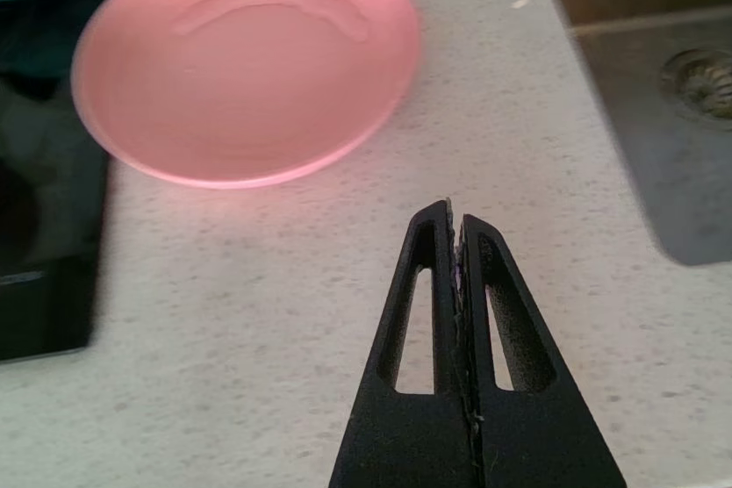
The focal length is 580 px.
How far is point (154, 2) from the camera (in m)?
0.38
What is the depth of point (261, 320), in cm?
29.6
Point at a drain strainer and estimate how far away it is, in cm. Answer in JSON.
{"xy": [714, 94], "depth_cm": 61.5}
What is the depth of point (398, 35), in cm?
36.2
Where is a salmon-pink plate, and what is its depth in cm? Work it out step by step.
Position in the image: (247, 57)
Edge pixels: (73, 83), (418, 38)
Apparent size = √((418 - 73)² + (83 - 38)²) = 348 px
Physical size ≈ 20.6 cm
Distance from the camera = focal length · physical size / apparent size = 580 · 20.6 / 348 = 34.3 cm
